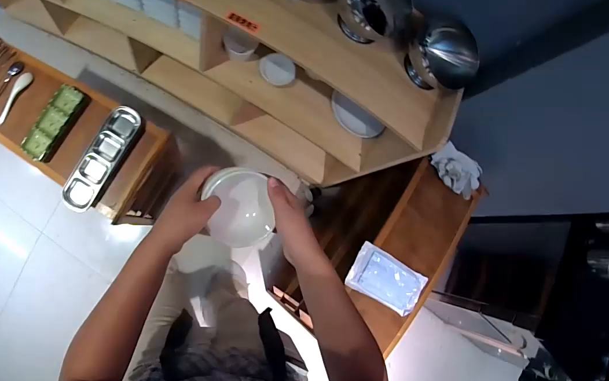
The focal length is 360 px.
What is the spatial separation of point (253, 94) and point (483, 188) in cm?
80.4

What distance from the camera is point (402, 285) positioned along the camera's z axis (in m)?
0.934

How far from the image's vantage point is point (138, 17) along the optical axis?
3.272 feet

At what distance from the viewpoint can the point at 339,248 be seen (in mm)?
1135

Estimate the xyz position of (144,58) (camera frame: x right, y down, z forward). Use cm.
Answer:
(-63.0, -56.4, 129.3)

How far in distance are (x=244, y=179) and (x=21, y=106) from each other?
2.193ft

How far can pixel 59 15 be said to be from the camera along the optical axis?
1163 mm

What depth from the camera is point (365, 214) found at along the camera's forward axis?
3.816ft

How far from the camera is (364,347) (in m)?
0.434

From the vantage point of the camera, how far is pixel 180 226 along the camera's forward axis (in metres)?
0.410

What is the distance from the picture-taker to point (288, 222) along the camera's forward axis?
45.7 centimetres

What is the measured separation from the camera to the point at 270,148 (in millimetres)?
1493

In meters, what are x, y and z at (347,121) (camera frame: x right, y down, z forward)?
(0.145, -0.222, 1.138)

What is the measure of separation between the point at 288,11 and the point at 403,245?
0.667 m

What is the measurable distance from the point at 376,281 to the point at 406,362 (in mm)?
1526

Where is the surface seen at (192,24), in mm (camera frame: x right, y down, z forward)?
(-315, -518, 971)

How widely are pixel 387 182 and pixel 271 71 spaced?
49.9 cm
